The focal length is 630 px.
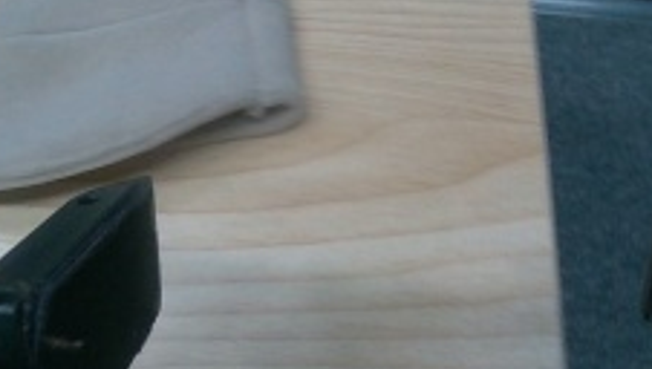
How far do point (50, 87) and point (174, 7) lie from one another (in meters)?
0.041

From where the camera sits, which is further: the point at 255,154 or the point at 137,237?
the point at 255,154

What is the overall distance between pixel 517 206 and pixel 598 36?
1093mm

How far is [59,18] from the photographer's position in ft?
0.596

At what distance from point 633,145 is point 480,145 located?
0.898 metres

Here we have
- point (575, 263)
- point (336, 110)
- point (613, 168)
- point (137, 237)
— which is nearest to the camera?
point (137, 237)

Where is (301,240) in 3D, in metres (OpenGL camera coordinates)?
(-0.005, -0.013, -0.140)

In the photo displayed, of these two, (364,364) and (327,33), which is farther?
(327,33)

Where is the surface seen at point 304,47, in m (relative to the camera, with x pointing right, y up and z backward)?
(-0.006, 0.040, -0.184)

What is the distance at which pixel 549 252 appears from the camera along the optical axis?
13.3cm

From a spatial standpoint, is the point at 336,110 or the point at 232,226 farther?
the point at 336,110

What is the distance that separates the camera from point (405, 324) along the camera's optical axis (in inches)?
4.92

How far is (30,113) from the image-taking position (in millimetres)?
164

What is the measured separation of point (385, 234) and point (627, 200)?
0.849 m

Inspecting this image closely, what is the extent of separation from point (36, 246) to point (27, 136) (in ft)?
0.312

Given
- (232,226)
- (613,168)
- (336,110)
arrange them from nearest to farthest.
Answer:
(232,226) → (336,110) → (613,168)

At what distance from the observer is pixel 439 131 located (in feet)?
0.520

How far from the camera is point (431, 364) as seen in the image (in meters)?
0.119

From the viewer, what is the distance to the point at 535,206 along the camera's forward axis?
14.2 cm

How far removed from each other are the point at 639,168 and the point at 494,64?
850 millimetres

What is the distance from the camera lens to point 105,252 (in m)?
0.080

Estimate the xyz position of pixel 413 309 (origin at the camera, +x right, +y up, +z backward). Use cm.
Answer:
(1.8, -2.6, -12.7)

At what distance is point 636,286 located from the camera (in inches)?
31.35
